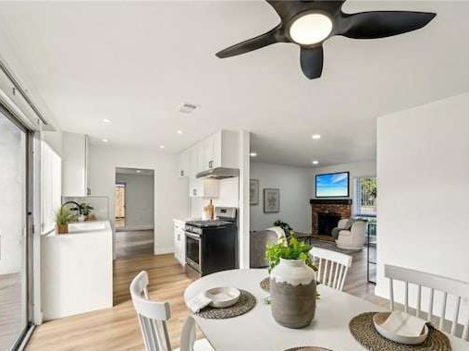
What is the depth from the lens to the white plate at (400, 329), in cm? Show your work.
Opposite edges: (372, 318), (427, 335)
Real span across the line of sight ~ 24.1 cm
Apparent span = sqrt((427 - 372)**2 + (335 - 318)**2) = 58 px
Focal length ~ 250 px
Depth = focal length * real span / apparent span = 250 * 24.1 / 58 = 103.9 cm
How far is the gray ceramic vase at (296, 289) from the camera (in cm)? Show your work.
Opposite edges: (293, 259), (293, 328)
Real span across the line of sight ~ 31.1 cm
Apparent span = 328 - 259 = 69 px
Depth = focal length * real span / apparent span = 250 * 31.1 / 69 = 112.7 cm
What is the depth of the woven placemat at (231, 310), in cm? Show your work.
Opposite edges: (202, 317), (251, 293)
Real span across the line of sight ~ 28.6 cm
Apparent span = sqrt((251 - 202)**2 + (317 - 293)**2) = 55 px
Depth = focal length * real span / apparent span = 250 * 28.6 / 55 = 130.0 cm
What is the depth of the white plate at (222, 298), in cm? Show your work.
Opposite edges: (203, 294), (240, 294)
Real span across the line of sight ~ 21.3 cm
Apparent span = 240 - 203 = 37 px
Depth = focal length * real span / apparent span = 250 * 21.3 / 37 = 143.9 cm
